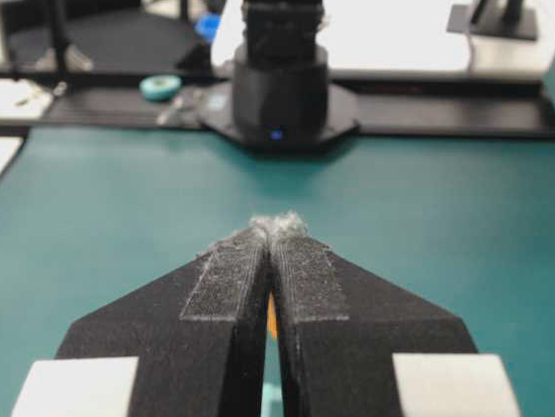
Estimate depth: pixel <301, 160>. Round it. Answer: About 30 inches
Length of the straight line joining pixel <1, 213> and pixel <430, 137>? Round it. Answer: About 20 inches
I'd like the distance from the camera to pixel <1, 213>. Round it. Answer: About 26 inches
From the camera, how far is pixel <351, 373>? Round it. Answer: About 3 inches
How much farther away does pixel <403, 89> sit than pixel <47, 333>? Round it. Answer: About 15 inches
